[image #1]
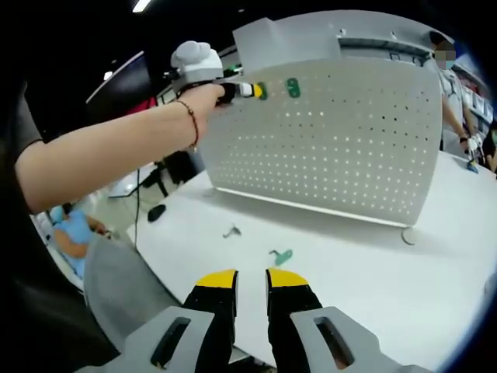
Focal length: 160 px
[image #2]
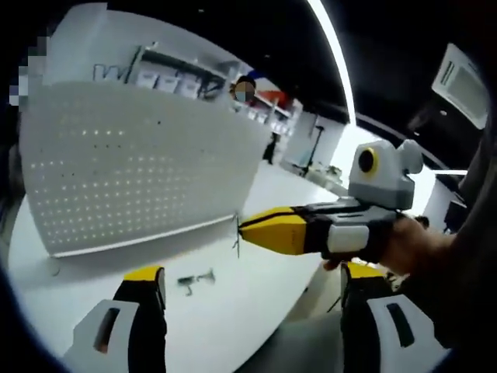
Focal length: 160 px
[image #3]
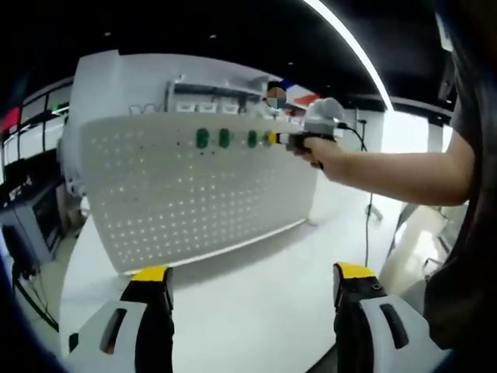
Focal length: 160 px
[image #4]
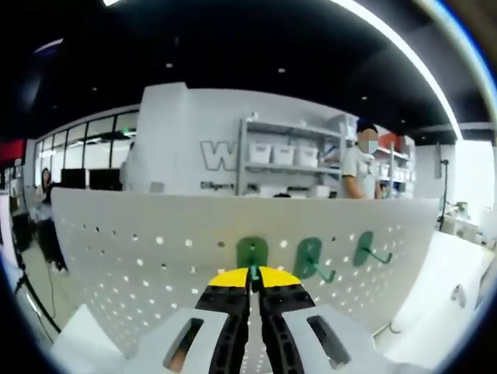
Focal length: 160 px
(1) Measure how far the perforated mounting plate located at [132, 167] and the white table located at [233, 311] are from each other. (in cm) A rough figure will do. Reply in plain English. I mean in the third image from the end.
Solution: Looks like 37 centimeters.
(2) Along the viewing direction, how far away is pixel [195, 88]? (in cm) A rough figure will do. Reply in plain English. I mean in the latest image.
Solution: 231 centimeters from the camera.
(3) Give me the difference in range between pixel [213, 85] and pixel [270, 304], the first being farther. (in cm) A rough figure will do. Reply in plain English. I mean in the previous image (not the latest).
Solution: Depth difference is 171 centimeters.
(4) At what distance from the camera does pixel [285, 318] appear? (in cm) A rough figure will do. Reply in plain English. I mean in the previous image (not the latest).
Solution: That's 26 centimeters.
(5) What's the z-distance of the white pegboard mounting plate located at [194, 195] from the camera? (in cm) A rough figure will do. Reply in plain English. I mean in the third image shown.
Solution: Estimated at 36 centimeters.
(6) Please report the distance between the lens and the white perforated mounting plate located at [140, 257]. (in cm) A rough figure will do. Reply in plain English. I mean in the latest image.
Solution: Looks like 12 centimeters.
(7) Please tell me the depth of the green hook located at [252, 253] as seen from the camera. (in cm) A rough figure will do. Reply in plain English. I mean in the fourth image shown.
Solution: Somewhere near 13 centimeters.
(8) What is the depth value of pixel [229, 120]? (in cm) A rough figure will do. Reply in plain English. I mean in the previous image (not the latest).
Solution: It's roughly 35 centimeters from the lens.
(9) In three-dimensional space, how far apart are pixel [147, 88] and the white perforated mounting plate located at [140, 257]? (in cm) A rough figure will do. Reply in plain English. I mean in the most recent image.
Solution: It comes to 302 centimeters.
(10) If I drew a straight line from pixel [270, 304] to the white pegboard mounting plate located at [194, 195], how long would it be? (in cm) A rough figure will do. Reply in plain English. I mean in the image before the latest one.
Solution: Roughly 30 centimeters.
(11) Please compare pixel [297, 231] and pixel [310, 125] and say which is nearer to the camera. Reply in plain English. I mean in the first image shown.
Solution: Pixel [310, 125].
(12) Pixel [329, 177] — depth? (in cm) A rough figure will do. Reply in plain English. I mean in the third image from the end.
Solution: That's 332 centimeters.
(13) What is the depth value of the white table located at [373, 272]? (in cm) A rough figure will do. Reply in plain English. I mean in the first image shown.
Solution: Maybe 23 centimeters.
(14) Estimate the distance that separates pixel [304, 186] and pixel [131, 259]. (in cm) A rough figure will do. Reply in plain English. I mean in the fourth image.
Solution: Best guess: 281 centimeters.
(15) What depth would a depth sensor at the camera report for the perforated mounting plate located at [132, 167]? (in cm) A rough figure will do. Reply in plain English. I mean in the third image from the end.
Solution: About 27 centimeters.
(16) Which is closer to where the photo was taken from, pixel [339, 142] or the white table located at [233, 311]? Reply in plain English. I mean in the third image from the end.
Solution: The white table located at [233, 311].
